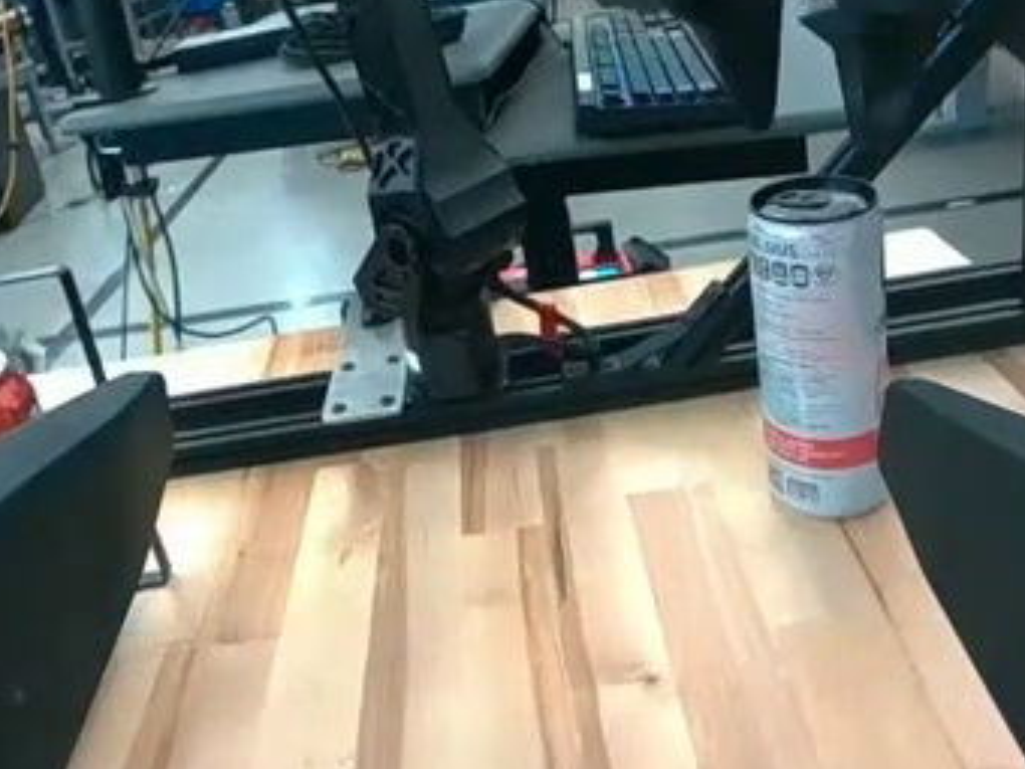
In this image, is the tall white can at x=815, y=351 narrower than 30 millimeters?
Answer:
no
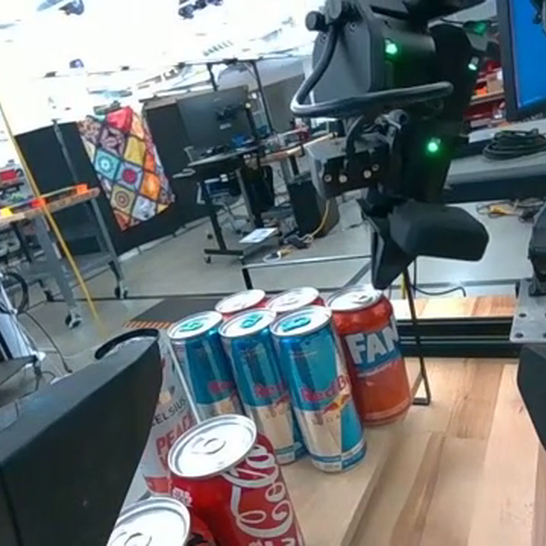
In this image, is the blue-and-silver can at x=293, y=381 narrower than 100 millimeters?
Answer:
yes
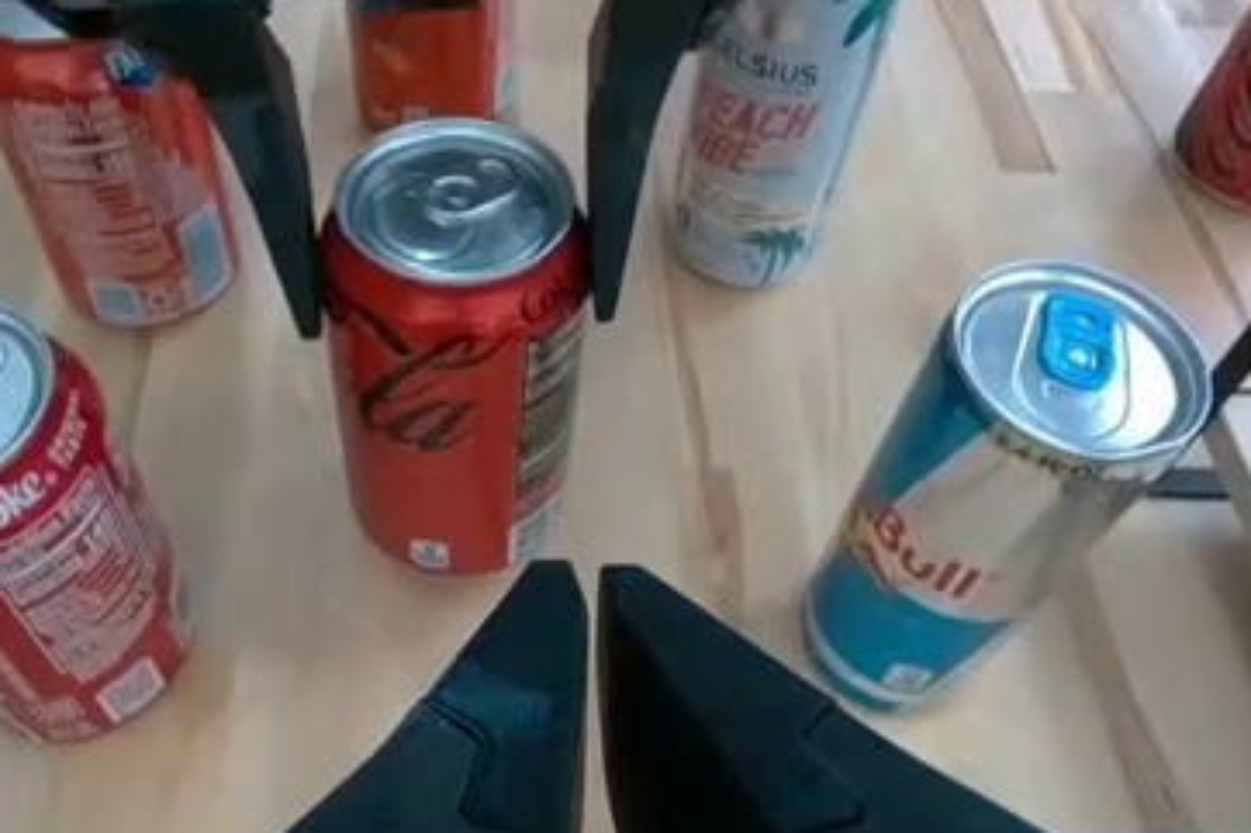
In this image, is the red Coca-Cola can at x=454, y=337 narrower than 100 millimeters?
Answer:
yes
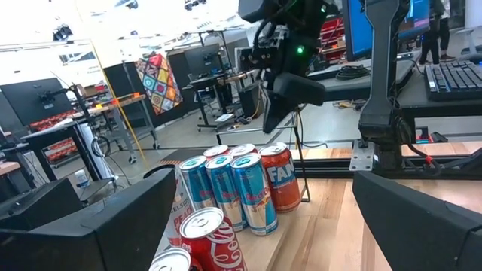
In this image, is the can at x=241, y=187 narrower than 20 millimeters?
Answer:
no
